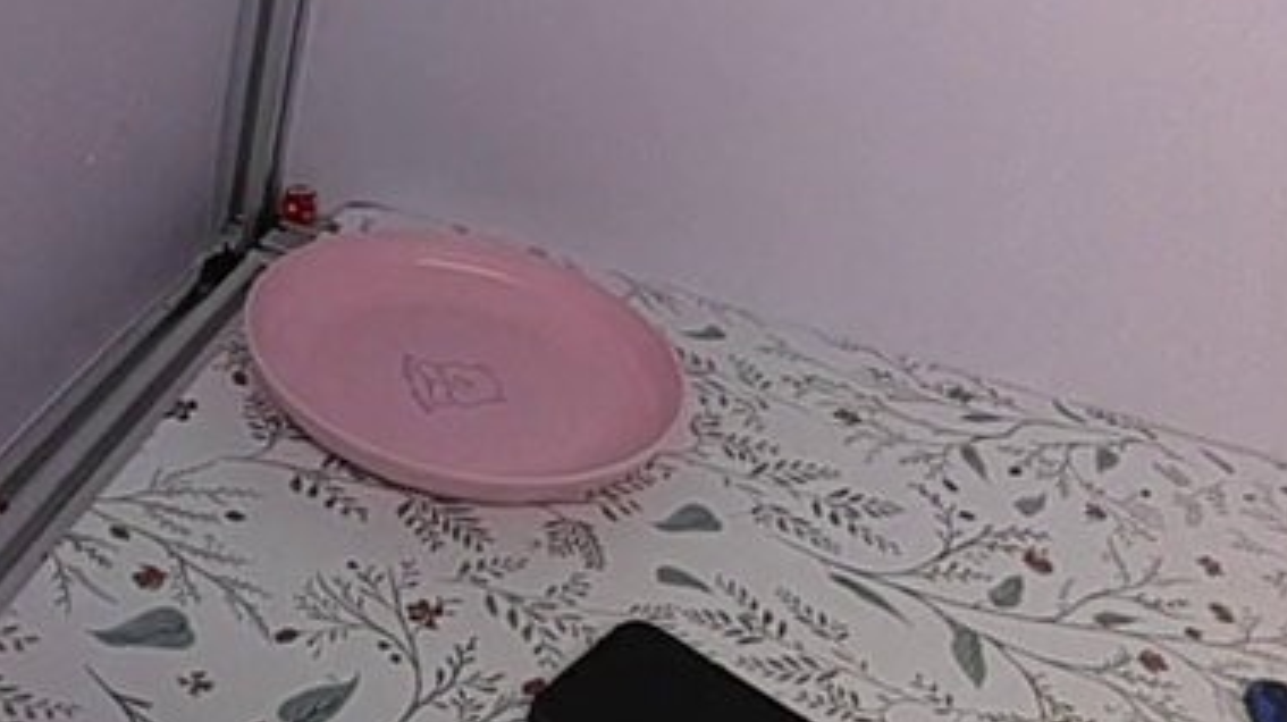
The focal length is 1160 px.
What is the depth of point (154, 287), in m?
0.591
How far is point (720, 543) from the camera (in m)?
0.464
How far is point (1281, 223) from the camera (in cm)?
58.6
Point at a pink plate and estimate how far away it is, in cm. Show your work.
Position in the image: (468, 369)
Opposite edges: (254, 354), (682, 381)
Span in pixels = sqrt((682 - 254)**2 + (381 - 354)**2) = 429 px
True span ~ 19.3 cm
Distance = focal length * true span / span in pixels = 1160 * 19.3 / 429 = 52.2 cm
